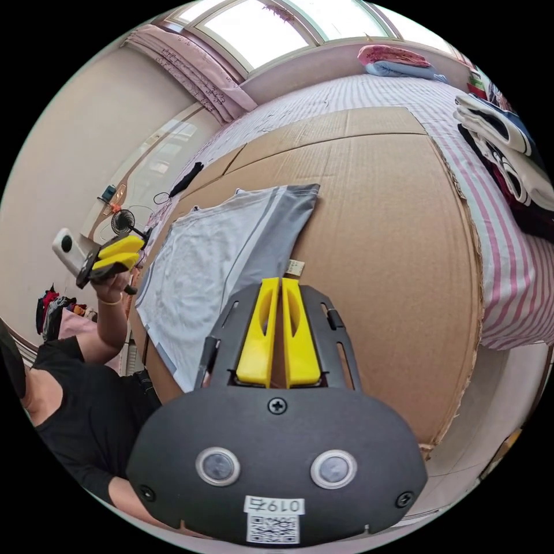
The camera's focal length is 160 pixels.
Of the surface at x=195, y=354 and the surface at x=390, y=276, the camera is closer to the surface at x=390, y=276.
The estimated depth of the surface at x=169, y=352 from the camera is 31 cm.
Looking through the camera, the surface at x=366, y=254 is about 17 cm away.
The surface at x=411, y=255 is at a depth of 14 cm.
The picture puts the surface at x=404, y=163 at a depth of 18 cm.
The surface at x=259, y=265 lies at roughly 25 cm from the camera.
